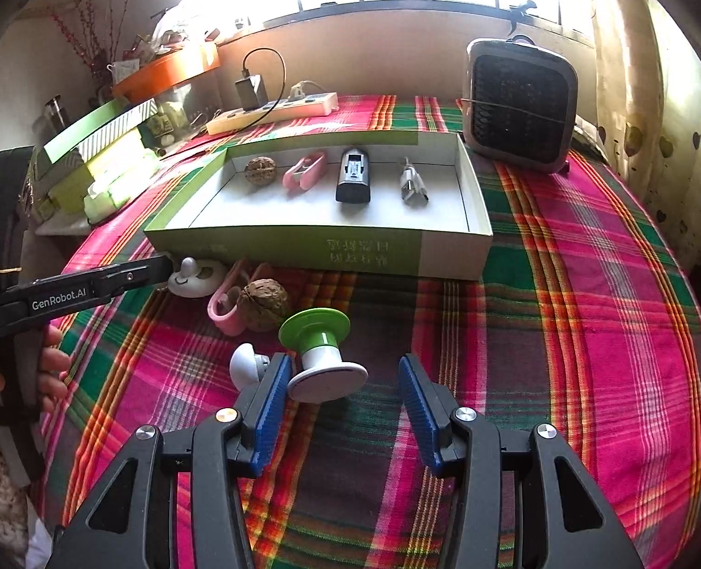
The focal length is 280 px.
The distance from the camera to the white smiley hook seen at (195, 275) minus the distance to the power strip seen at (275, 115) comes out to -25.4 cm.
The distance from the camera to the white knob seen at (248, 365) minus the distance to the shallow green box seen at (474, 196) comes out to -5.0 cm.
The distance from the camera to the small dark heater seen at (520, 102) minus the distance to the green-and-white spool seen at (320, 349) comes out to 7.6 cm.
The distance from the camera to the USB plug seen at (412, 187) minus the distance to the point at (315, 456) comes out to 10.1 cm.
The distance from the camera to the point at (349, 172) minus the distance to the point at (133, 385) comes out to 7.9 cm.
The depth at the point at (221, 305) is 15.4 cm.
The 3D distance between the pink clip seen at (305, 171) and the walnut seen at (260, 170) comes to 4.7 cm.
